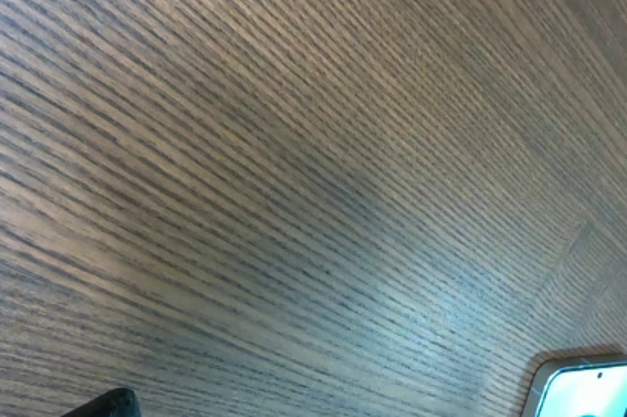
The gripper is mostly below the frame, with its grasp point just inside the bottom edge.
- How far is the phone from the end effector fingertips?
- 15.4 centimetres.
